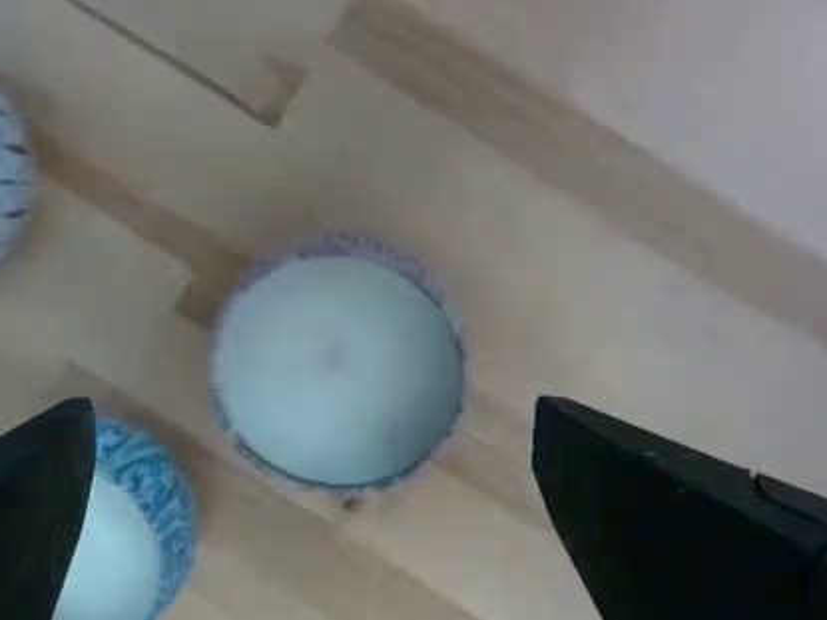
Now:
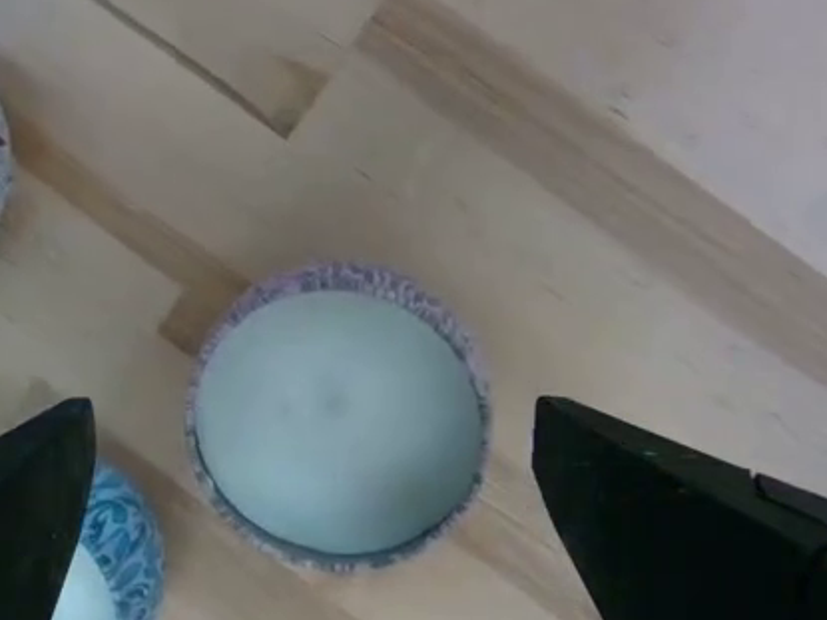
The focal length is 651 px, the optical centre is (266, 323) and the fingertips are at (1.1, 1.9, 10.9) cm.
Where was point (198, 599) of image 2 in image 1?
[226, 542]
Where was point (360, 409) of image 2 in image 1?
[358, 359]
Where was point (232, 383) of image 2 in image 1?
[246, 344]
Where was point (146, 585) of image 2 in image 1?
[183, 528]
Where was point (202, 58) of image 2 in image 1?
[194, 64]
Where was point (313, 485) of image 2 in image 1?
[322, 427]
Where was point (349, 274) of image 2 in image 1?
[339, 241]
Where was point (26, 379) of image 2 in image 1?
[59, 362]
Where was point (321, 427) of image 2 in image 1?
[328, 375]
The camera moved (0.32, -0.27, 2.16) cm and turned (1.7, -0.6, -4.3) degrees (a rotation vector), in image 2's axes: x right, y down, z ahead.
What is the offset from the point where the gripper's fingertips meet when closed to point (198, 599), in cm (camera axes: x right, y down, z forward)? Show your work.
Same point in image 1: (226, 542)
Lens distortion: small
Corrected for the turn = (226, 542) rotated by (-1.7, 0.6, 4.3) degrees = (215, 560)
Parallax in y = 560 - 599 = -39 px
Pixels from centre = 560 - 323 = 237 px
Depth = (focal length * move down - pixels from centre * move ahead) / parallax = (651 * (-0.27) - 237 * 2.16) / (-39) = (-175.77 - 511.92) / (-39) = -687.69 / (-39) = 17.6 cm
Right of the camera = (x - centre x) * depth / focal length = (198 - 266) * 17.6 / 651 = -1.8 cm
Down from the camera = (y - centre y) * depth / focal length = (599 - 323) * 17.6 / 651 = 7.5 cm
Offset = (right, down, depth) - fingertips = (-1.8, 7.5, 17.6) - (1.1, 1.9, 10.9) = (-2.9, 5.6, 6.7) cm
Would the fingertips close on that exact spot? no
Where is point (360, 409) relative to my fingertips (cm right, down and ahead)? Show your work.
Same point in image 1: (358, 359)
Lens distortion: small
Corrected for the turn = (358, 359) rotated by (-1.7, 0.6, 4.3) degrees = (361, 386)
Parallax in y = 386 - 409 = -23 px
Pixels from centre = 386 - 323 = 63 px
Depth = (focal length * move down - pixels from centre * move ahead) / parallax = (651 * (-0.27) - 63 * 2.16) / (-23) = (-175.77 - 136.08) / (-23) = -311.85 / (-23) = 13.6 cm
Right of the camera = (x - centre x) * depth / focal length = (360 - 266) * 13.6 / 651 = 2.0 cm
Down from the camera = (y - centre y) * depth / focal length = (409 - 323) * 13.6 / 651 = 1.8 cm
Offset = (right, down, depth) - fingertips = (2.0, 1.8, 13.6) - (1.1, 1.9, 10.9) = (0.9, -0.1, 2.7) cm
Would the fingertips close on that exact spot? no
